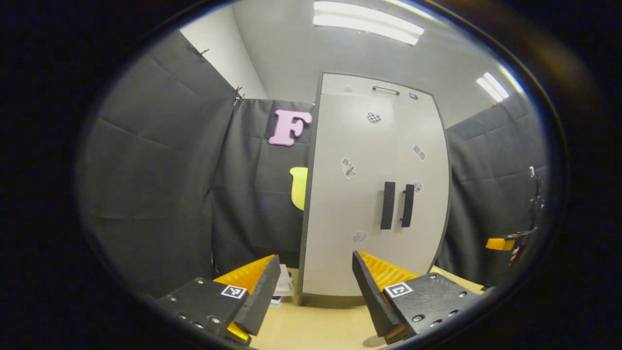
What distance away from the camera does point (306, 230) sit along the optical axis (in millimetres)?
457

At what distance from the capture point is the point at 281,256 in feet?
2.899

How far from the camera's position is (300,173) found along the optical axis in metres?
1.035

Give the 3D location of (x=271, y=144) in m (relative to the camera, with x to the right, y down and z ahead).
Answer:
(-0.282, -0.267, 1.055)

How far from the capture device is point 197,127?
2.329ft

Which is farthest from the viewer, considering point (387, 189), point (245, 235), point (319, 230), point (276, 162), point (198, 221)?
point (276, 162)

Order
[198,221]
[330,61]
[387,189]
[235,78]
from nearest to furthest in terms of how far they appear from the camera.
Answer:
[387,189] < [198,221] < [235,78] < [330,61]

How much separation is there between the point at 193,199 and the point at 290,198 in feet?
1.998

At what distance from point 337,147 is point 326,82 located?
33.4cm

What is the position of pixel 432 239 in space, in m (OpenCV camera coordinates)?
(0.470, 0.271, 0.419)

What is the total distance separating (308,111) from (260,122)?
1.308 ft

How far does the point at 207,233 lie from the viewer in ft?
2.441

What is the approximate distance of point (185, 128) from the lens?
621 millimetres

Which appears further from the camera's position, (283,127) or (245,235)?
(283,127)

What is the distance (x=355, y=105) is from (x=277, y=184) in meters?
0.715

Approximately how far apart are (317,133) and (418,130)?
15.62 inches

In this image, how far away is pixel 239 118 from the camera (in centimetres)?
104.1

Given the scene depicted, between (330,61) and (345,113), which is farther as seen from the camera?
(330,61)

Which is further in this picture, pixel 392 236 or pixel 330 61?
pixel 330 61

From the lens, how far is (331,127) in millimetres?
486

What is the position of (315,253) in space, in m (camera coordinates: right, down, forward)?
(0.014, 0.273, 0.444)

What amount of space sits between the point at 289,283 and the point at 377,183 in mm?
658

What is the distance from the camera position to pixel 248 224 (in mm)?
882
